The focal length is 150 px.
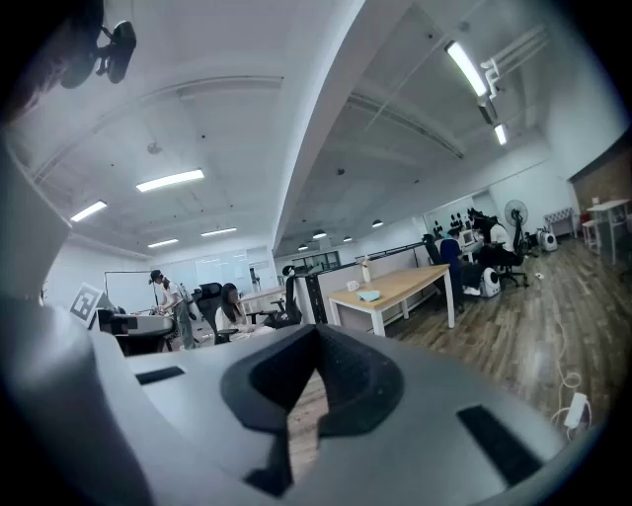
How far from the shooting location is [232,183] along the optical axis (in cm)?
344.2

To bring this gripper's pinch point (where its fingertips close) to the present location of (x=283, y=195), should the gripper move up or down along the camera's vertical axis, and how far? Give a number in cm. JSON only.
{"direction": "up", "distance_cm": 87.9}

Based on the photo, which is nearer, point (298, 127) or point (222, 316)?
point (298, 127)

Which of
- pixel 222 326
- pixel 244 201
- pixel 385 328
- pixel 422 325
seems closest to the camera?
pixel 222 326

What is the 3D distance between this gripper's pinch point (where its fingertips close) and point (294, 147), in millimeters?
1635

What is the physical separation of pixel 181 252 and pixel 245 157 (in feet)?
14.249

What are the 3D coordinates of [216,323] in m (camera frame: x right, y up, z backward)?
(-1.046, -0.780, -1.305)

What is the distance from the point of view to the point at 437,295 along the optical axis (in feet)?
7.283

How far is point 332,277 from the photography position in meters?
1.674

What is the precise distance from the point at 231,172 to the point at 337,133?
2543 millimetres

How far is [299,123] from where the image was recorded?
1.081 m

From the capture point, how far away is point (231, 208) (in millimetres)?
4566

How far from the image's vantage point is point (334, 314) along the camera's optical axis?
1545 mm

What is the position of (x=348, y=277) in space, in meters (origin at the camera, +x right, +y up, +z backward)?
(0.381, -0.331, -1.743)

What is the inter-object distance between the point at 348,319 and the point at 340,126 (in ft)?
10.470

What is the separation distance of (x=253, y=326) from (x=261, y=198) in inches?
161.29

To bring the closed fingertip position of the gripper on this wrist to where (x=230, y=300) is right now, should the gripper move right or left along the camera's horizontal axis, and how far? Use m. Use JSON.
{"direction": "left", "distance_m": 0.928}

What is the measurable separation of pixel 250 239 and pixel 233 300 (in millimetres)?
4438

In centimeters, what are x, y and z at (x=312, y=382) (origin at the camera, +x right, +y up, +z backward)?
(-3.5, -124.6, -111.9)

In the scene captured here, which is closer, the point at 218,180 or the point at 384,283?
the point at 384,283

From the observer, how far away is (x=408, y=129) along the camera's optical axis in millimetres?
2393

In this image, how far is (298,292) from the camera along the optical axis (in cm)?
215.1

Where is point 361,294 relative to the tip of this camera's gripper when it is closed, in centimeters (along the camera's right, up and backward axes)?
(34.0, -27.1, -93.1)

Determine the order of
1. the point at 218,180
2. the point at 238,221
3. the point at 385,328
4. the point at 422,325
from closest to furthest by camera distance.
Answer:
the point at 422,325, the point at 385,328, the point at 218,180, the point at 238,221

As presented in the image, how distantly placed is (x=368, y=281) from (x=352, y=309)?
1.314 ft

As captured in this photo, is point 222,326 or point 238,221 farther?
point 238,221

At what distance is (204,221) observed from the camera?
4.584 m
